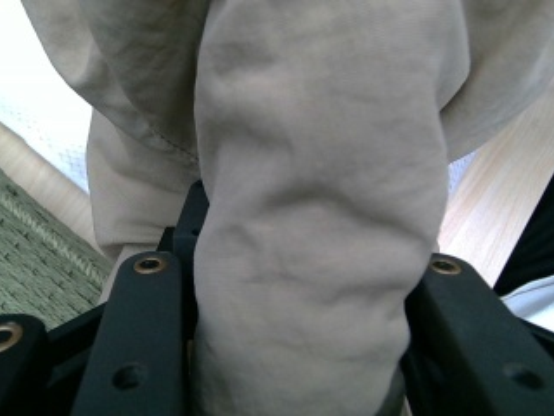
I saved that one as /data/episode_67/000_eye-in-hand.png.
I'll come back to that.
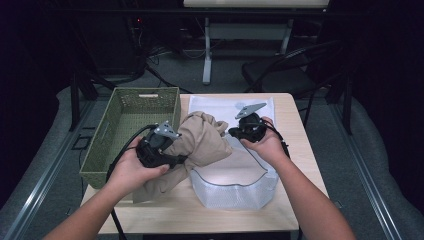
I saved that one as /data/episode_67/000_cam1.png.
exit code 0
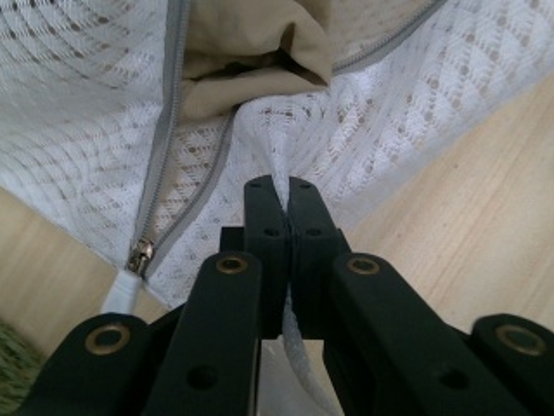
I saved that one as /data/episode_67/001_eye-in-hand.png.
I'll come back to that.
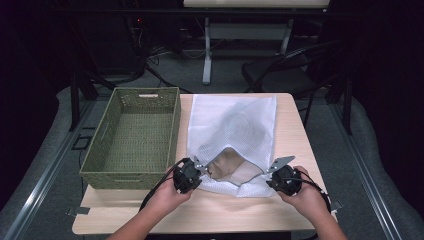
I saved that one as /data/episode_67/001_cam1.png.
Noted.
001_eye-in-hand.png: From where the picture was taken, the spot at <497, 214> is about 0.148 m away.
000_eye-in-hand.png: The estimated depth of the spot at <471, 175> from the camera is 0.334 m.
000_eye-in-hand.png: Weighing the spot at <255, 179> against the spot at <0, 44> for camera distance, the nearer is the spot at <255, 179>.
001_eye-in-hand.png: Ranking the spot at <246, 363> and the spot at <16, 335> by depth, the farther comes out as the spot at <16, 335>.
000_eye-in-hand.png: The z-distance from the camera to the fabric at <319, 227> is 0.062 m.
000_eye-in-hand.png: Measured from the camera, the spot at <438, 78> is 0.063 m away.
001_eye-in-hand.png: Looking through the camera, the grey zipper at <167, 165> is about 0.140 m away.
